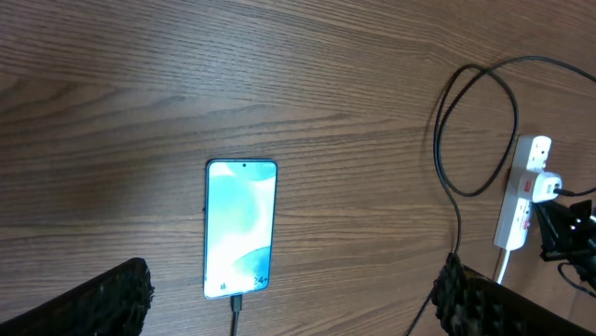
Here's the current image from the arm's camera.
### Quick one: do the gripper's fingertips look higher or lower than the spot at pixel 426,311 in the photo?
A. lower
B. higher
B

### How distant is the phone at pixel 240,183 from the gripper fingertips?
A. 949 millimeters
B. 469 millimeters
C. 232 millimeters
C

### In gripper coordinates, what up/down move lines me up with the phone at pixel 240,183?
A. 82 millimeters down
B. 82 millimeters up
A

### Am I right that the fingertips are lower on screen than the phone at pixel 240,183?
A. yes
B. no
A

